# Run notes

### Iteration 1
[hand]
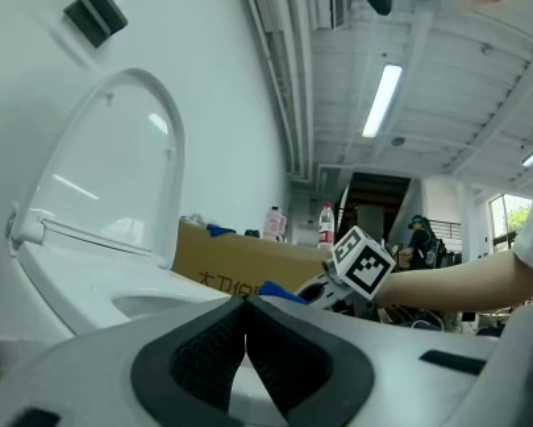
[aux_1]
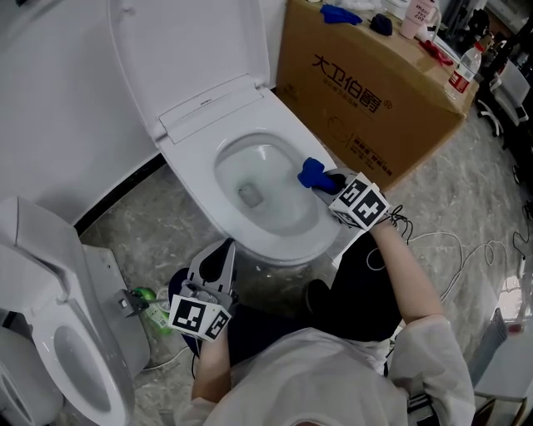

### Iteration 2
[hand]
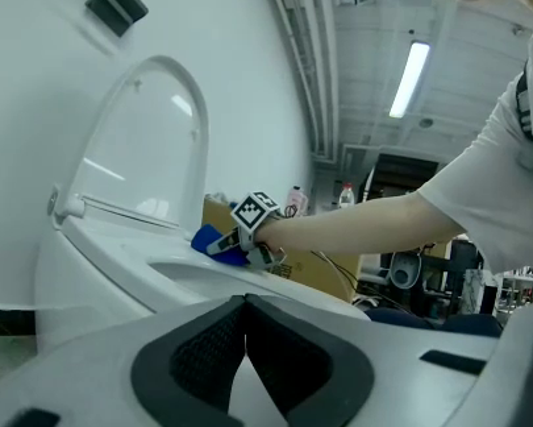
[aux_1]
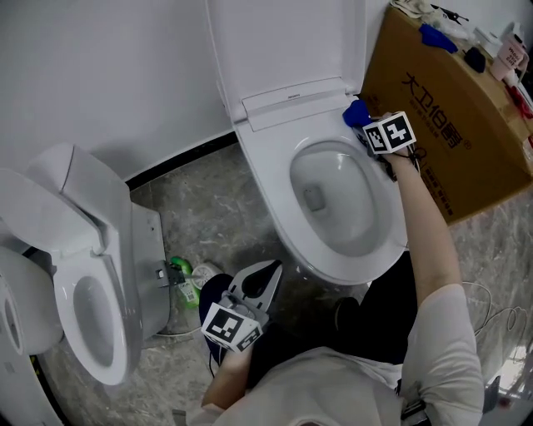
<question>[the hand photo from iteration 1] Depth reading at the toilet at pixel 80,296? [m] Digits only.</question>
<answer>0.15</answer>
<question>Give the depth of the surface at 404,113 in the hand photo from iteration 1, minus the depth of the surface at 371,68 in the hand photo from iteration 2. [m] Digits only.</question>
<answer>0.39</answer>
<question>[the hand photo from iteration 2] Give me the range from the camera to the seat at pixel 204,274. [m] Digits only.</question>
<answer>0.44</answer>
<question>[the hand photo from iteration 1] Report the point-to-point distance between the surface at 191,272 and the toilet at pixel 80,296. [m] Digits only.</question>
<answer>0.71</answer>
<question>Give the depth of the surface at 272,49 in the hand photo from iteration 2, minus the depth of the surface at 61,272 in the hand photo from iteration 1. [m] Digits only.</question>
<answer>1.29</answer>
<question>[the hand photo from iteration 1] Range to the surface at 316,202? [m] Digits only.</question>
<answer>4.38</answer>
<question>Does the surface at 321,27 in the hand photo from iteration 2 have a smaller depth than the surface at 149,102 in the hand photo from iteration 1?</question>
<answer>no</answer>
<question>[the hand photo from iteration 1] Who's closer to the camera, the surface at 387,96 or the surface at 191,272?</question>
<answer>surface at 191,272</answer>
